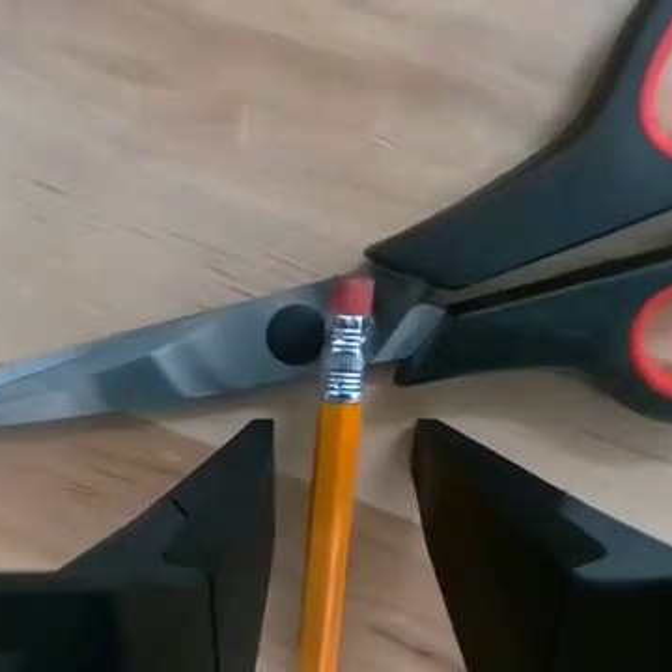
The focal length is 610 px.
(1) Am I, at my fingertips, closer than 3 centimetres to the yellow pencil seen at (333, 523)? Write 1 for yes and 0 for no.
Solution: 1
